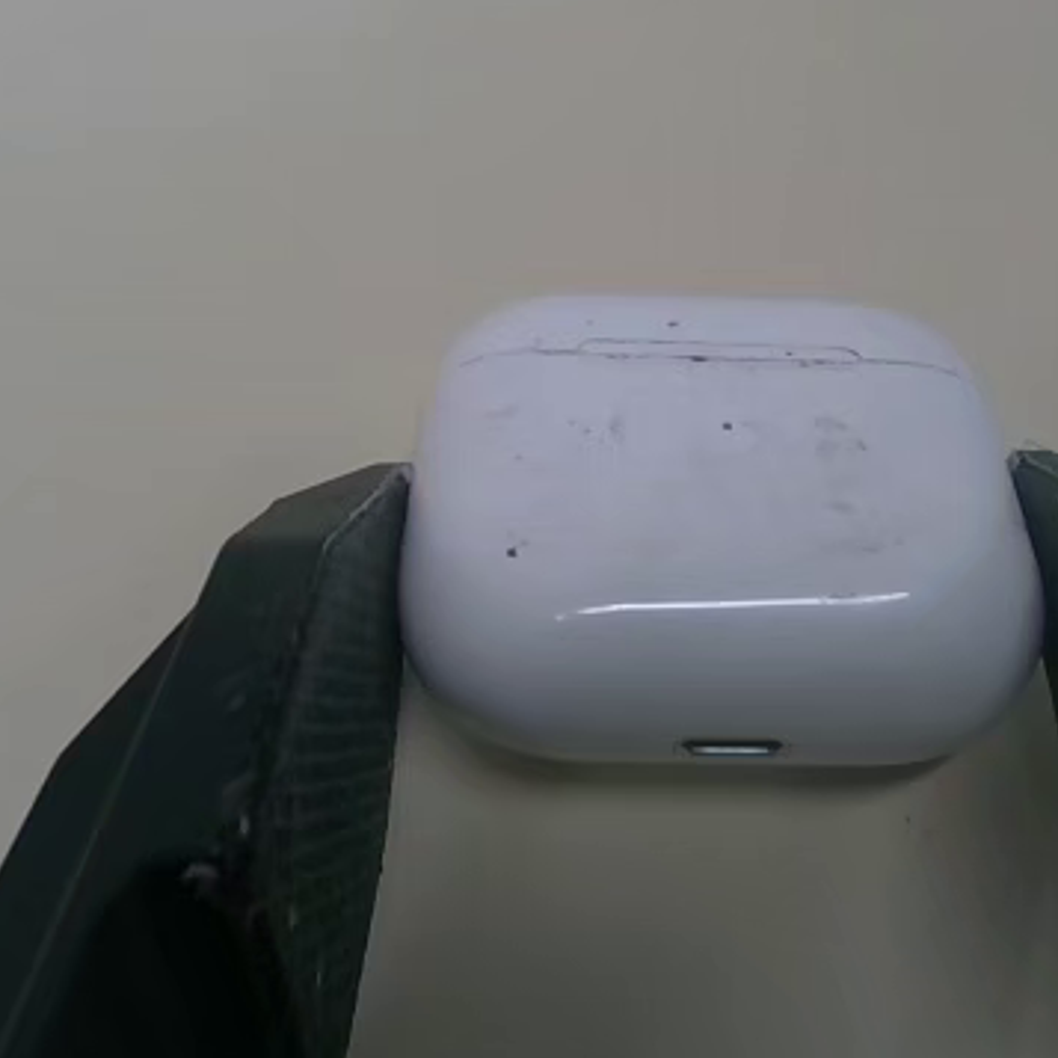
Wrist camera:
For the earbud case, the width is 4.8 cm.
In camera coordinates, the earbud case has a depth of 8.6 cm.
